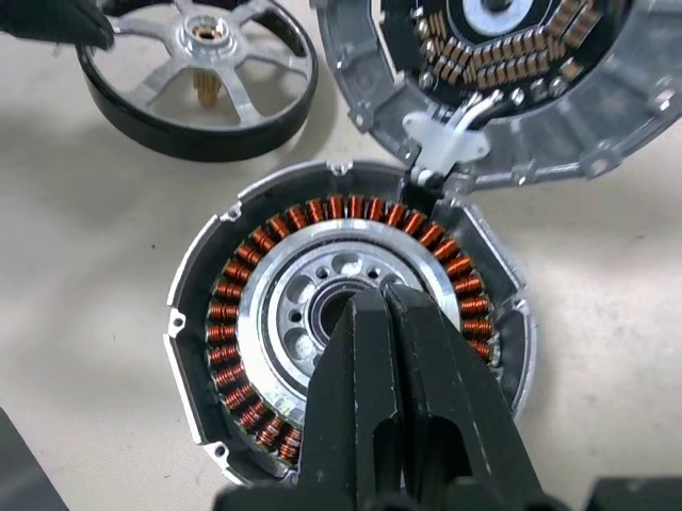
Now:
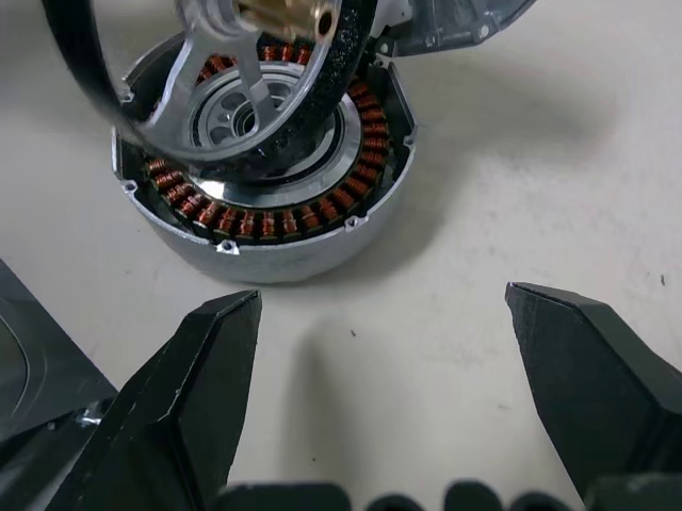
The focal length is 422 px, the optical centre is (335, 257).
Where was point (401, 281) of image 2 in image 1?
hidden
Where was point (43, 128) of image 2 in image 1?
[79, 286]
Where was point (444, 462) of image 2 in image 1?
out of view
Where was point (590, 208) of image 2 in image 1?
out of view
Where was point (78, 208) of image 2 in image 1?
[116, 390]
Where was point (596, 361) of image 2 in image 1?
on the gripper
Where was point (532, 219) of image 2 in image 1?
[645, 408]
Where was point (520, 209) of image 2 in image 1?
[629, 392]
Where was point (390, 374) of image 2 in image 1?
out of view
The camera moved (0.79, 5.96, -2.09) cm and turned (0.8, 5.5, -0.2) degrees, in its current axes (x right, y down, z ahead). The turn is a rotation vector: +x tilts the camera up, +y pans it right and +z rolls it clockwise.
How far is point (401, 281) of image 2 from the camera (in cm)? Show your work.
In image 1: hidden, so can't triangulate
Estimated depth ≈ 13.8 cm
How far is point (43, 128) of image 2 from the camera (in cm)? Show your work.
In image 1: (79, 286)
Lens distortion: small
Corrected for the turn = (79, 286) rotated by (-0.8, -5.5, 0.2) degrees = (20, 293)
Parallax in y = 293 - 128 = 165 px
Pixels from centre = 293 - 257 = 36 px
Depth = (focal length * move down - pixels from centre * move ahead) / parallax = (422 * 5.96 - 36 * (-2.09)) / 165 = (2515.12 - (-75.24)) / 165 = 2590.36 / 165 = 15.7 cm
